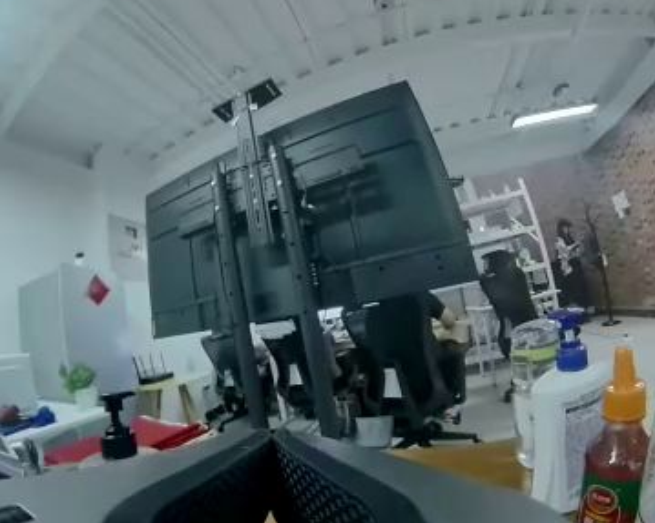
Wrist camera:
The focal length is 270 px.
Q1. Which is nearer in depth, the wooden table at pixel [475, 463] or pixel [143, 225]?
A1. The wooden table at pixel [475, 463]

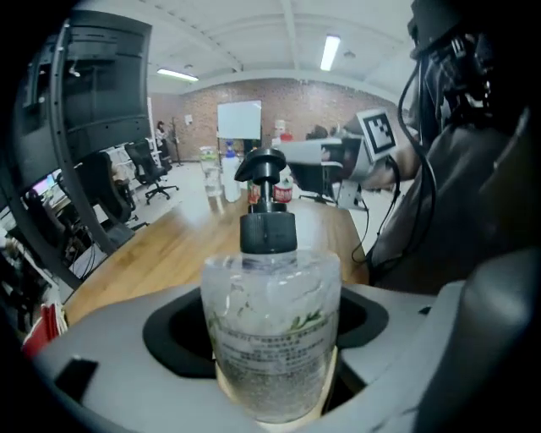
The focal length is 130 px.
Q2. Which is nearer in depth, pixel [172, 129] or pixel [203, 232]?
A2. Pixel [203, 232]

